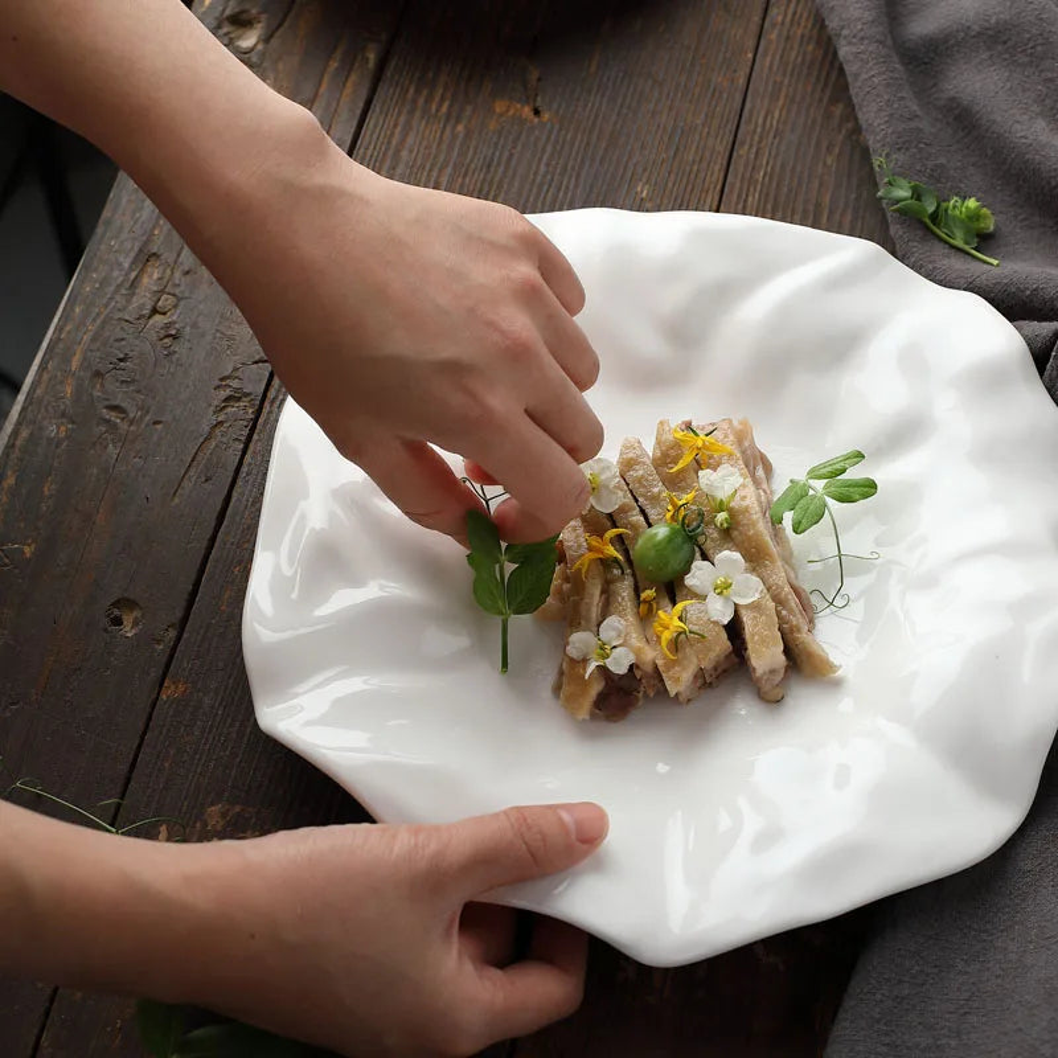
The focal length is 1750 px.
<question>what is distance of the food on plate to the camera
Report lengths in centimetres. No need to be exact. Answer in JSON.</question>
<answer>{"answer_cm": 60}</answer>
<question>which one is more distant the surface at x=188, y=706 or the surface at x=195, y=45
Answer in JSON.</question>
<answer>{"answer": "surface at x=188, y=706"}</answer>
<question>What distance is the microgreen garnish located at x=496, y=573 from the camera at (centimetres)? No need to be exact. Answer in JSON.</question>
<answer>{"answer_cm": 59}</answer>
